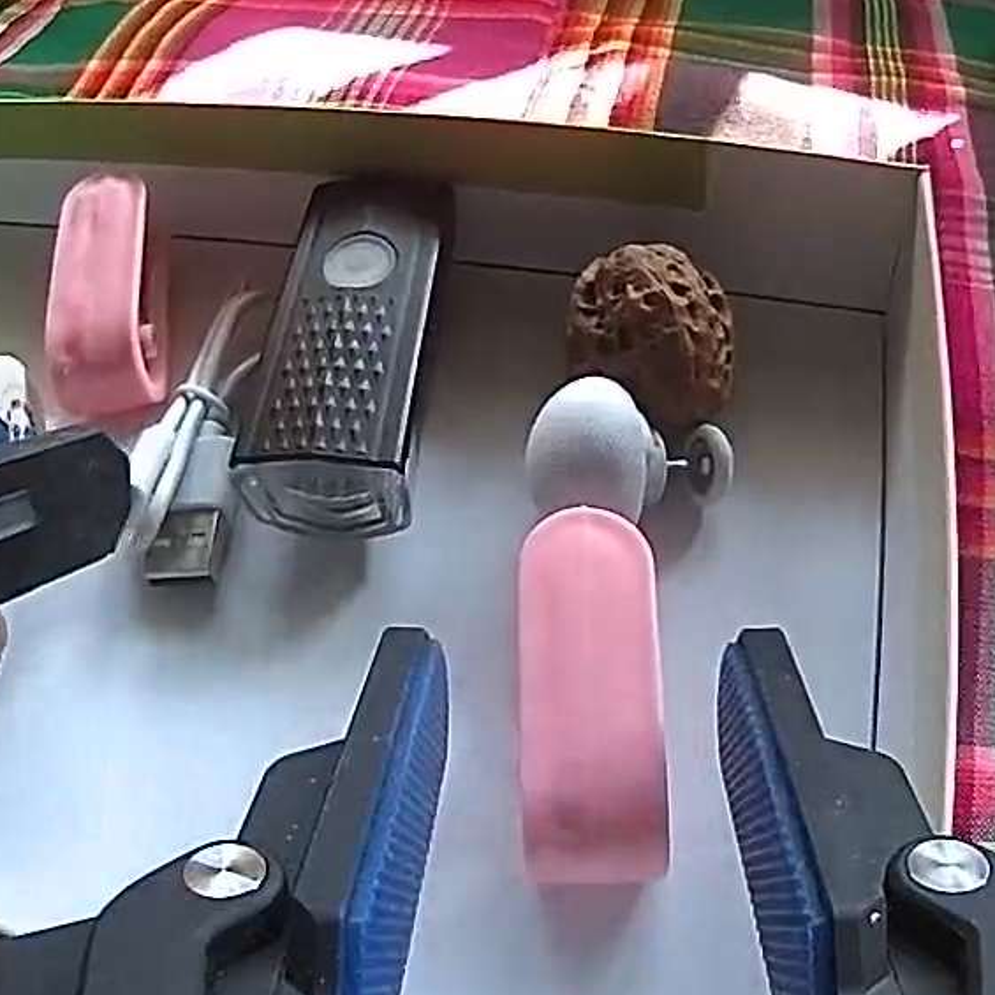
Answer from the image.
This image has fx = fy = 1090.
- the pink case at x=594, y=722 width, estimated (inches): 0.7
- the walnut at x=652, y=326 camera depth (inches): 6.5
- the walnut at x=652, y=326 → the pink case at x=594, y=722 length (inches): 2.5
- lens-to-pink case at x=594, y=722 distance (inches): 4.9
